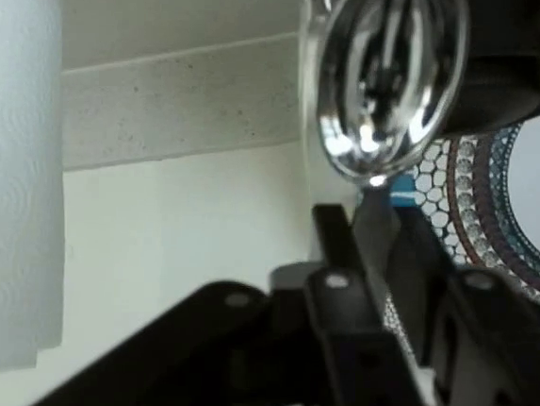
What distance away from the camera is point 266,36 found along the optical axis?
2.223ft

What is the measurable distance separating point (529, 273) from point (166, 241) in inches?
12.99

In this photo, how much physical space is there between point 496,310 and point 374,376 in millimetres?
35

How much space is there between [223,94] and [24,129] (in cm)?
34.1

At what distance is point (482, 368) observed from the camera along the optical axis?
0.351ft

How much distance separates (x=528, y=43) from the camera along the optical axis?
29.8cm

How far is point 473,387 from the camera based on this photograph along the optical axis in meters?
0.112

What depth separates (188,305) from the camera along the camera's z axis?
0.118m

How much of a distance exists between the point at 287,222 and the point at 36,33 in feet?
1.093

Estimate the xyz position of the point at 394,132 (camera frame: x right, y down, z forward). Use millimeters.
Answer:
(29, -17, 164)

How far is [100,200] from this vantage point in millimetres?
696

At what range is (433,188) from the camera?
535mm

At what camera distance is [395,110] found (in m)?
0.164

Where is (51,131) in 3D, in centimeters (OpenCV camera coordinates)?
(-12.1, -3.9, 37.4)

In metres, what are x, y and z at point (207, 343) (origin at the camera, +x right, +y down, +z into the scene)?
(-0.010, 0.021, 0.106)

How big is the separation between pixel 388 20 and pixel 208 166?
521mm

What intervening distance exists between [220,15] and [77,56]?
16.3cm

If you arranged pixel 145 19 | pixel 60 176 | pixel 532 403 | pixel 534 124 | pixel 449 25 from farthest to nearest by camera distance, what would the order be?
pixel 145 19 > pixel 534 124 > pixel 60 176 > pixel 449 25 > pixel 532 403

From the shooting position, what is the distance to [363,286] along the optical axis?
4.96 inches

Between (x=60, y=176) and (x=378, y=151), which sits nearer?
(x=378, y=151)

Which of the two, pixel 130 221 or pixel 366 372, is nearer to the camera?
pixel 366 372

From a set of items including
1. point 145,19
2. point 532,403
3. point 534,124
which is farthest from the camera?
point 145,19

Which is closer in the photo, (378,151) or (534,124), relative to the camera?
(378,151)
